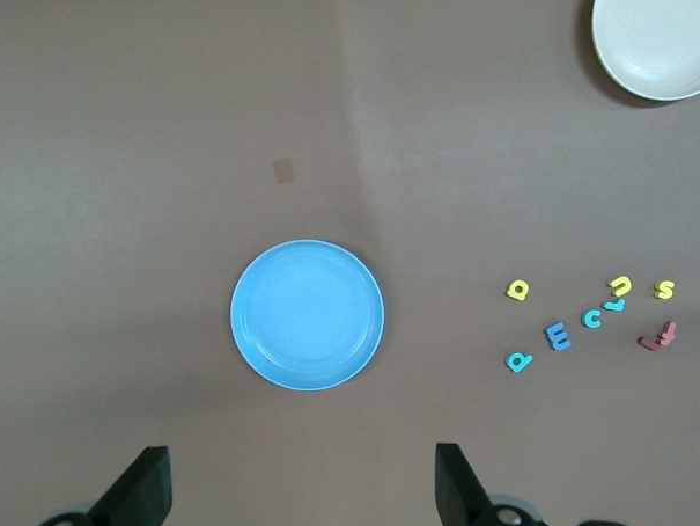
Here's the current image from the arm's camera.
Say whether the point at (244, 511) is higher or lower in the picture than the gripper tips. Lower
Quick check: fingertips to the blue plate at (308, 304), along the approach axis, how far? Roughly 17.1 in
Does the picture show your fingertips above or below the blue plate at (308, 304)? Below
